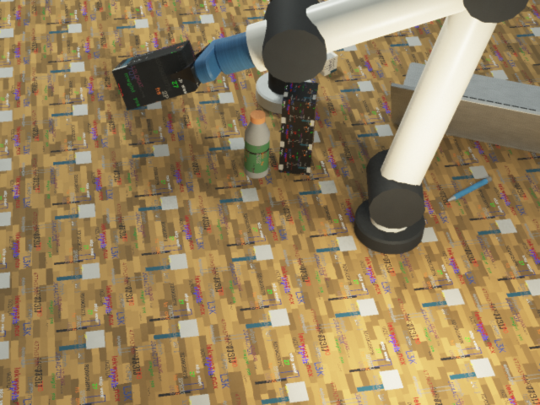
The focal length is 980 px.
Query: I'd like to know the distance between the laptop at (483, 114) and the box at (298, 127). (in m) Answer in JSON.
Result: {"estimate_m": 0.38}
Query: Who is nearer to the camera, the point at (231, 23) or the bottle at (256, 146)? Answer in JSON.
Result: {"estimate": "bottle at (256, 146)"}
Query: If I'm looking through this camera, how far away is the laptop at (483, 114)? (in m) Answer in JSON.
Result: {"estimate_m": 1.98}
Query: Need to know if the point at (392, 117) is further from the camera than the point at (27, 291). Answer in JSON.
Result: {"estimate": true}
